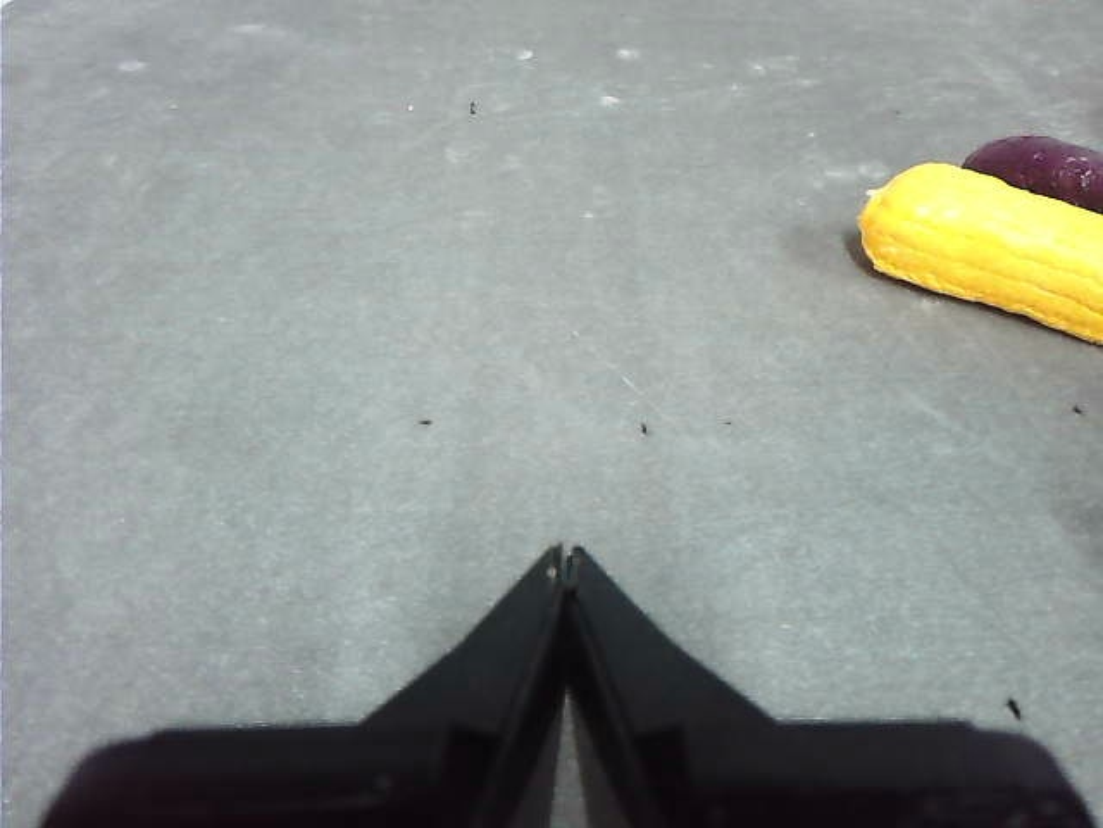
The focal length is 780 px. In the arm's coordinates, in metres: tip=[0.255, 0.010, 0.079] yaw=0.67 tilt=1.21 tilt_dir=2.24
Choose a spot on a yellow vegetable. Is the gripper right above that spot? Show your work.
Yellow vegetable: at (983, 250)
Spot straight below the gripper: (561, 763)
Error right in the picture ~ 0.152 m
Error up in the picture ~ 0.173 m
Picture right, in the arm's axes = (cos(yaw), sin(yaw)) = (cos(0.67), sin(0.67)) = (0.784, 0.621)
Picture up, in the arm's axes = (-sin(yaw), cos(yaw)) = (-0.621, 0.784)
Move = error right * picture right + error up * picture up = 0.152 * (0.784, 0.621) + 0.173 * (-0.621, 0.784) = (0.012, 0.230) m
Goal = tip + move = (0.255, 0.010) + (0.012, 0.230) = (0.267, 0.240) m
Length of the move = sqrt(0.012**2 + 0.230**2) = 0.230 m
Lined up (within 0.02 m)? 0.230 >= 0.02, so no
